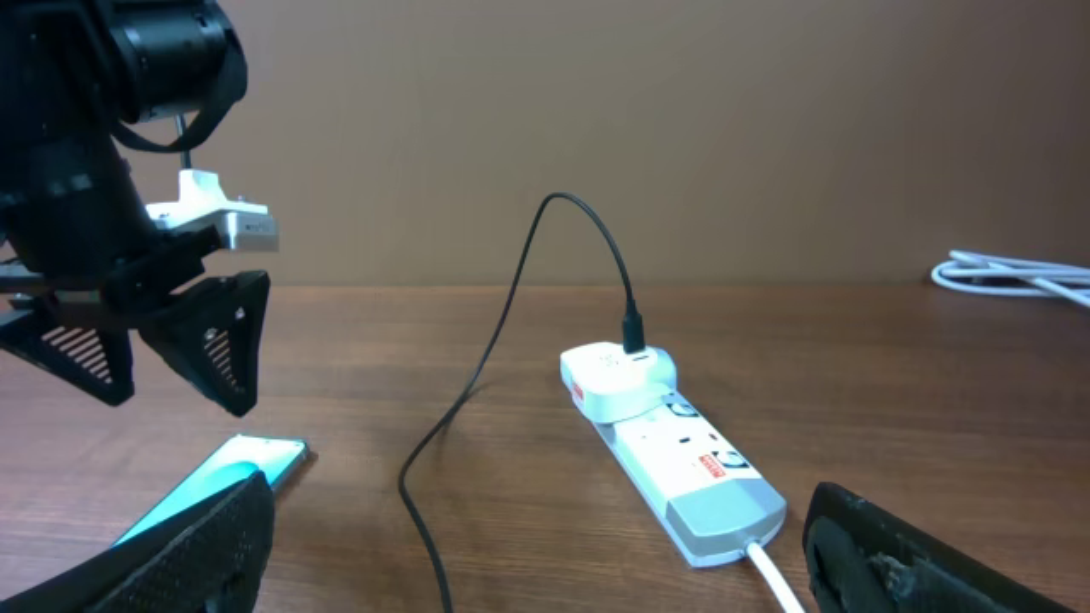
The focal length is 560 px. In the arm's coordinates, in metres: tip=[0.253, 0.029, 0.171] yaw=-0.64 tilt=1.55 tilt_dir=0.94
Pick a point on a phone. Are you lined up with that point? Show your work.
Phone: pixel (247, 453)
Going straight down, the gripper lands: below the picture
Error right in the picture ≈ -0.224 m
Error up in the picture ≈ 0.235 m
Picture right, in the arm's axes = (cos(yaw), sin(yaw)) = (cos(-0.64), sin(-0.64)) = (0.802, -0.597)
Picture up, in the arm's axes = (-sin(yaw), cos(yaw)) = (0.597, 0.802)
Move = error right × picture right + error up × picture up = -0.224 × (0.802, -0.597) + 0.235 × (0.597, 0.802) = (-0.039, 0.322) m
Goal = tip + move = (0.253, 0.029) + (-0.039, 0.322) = (0.214, 0.351) m
Length of the move = √((-0.039)² + 0.322²) = 0.324 m
Lined up (within 0.02 m)? 0.324 ≥ 0.02, so no
